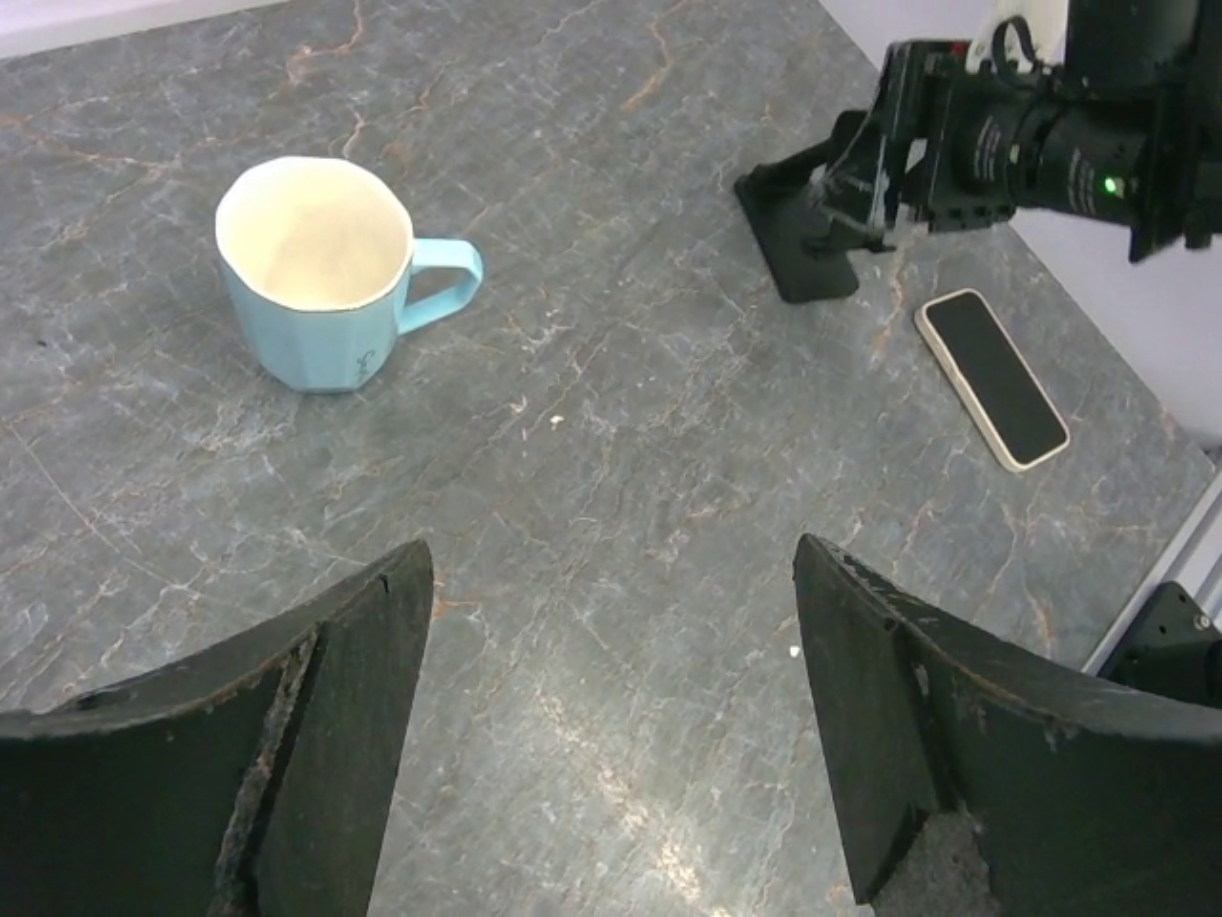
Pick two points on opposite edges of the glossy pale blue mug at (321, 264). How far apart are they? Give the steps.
Real span ≈ 9.3 cm
Endpoints: (241, 326), (400, 204)
Span in pixels = sqrt((400 - 241)^2 + (326 - 204)^2) = 200 px
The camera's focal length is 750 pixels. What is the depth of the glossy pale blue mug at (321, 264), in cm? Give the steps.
Distance = focal length * real span / span in pixels = 750 * 9.3 / 200 = 34.9 cm
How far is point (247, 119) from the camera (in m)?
0.47
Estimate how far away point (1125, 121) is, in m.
0.33
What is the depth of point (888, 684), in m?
0.10
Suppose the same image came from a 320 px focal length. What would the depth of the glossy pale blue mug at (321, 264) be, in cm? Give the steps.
Distance = focal length * real span / span in pixels = 320 * 9.3 / 200 = 14.9 cm
